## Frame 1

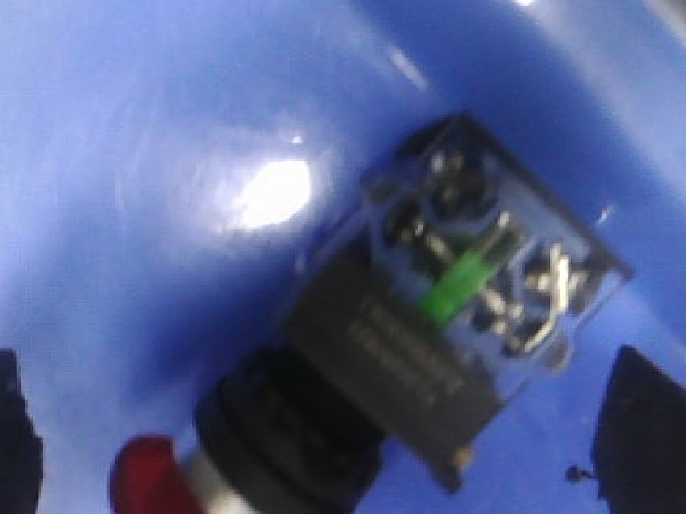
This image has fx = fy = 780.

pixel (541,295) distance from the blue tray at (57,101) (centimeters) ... 8.1
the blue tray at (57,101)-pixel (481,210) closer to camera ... pixel (481,210)
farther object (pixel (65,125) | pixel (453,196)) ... pixel (65,125)
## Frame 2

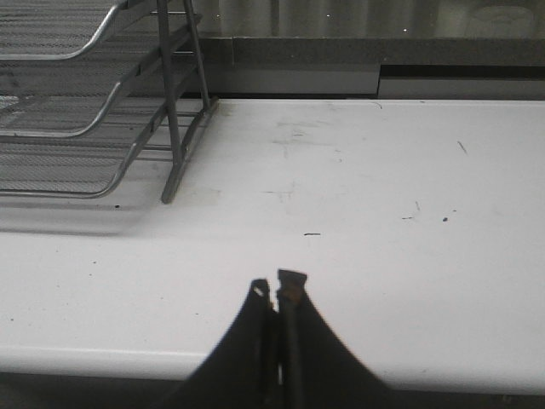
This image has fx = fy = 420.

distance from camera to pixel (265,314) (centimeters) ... 9.1
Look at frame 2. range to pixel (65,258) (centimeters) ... 35.4
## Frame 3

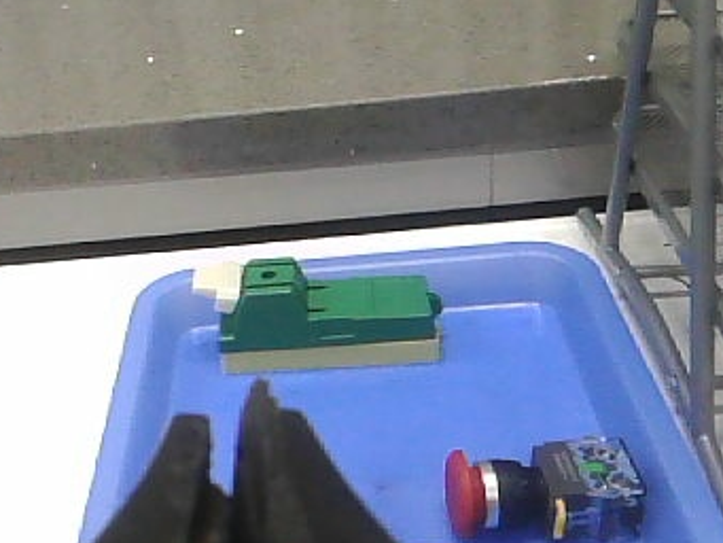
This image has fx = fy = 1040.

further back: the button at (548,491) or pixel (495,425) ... pixel (495,425)
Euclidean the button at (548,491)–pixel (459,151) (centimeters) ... 27.4
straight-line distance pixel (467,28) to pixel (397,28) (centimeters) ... 4.8
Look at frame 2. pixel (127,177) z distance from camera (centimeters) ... 45.9
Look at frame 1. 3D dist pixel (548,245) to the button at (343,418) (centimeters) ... 3.6
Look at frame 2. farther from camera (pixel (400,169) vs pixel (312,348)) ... pixel (400,169)
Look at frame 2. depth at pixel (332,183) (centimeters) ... 44.4
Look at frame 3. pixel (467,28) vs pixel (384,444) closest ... pixel (384,444)
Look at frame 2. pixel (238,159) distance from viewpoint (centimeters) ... 49.1
